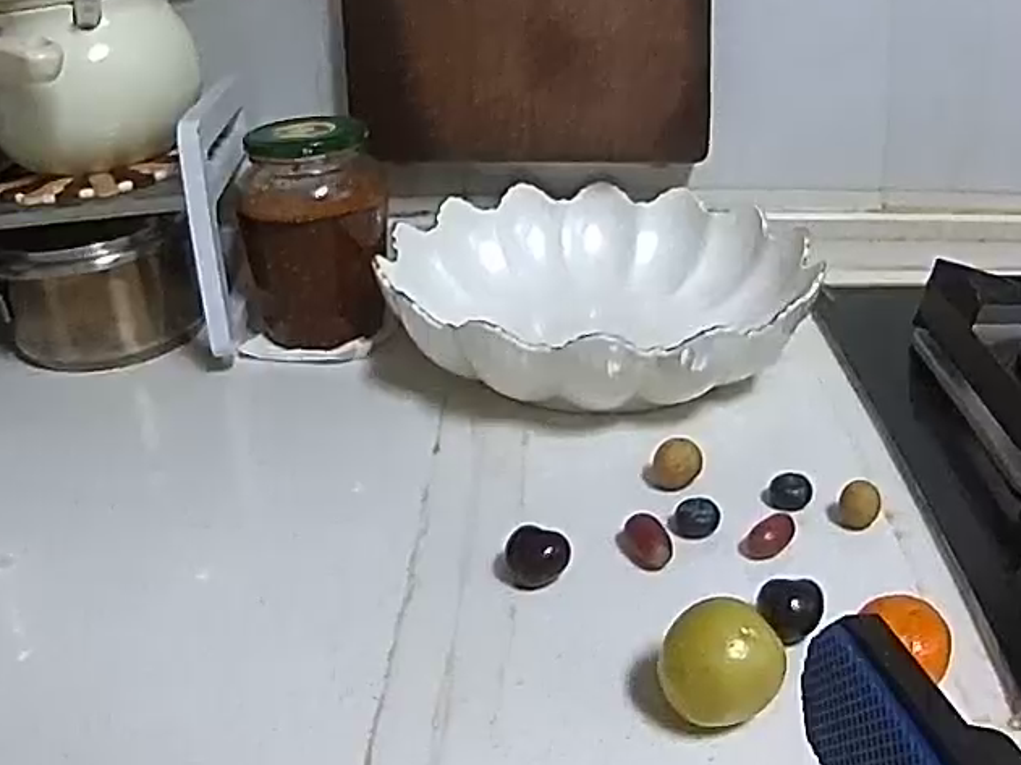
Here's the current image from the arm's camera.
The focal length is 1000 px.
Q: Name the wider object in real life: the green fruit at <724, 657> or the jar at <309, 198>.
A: The jar.
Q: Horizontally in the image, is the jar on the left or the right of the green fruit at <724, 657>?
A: Left.
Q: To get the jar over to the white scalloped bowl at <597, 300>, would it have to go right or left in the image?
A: Right.
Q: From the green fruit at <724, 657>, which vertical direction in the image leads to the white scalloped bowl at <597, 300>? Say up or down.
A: Up.
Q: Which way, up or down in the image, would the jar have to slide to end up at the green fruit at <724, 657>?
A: Down.
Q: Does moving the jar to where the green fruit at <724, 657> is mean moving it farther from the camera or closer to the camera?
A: Closer.
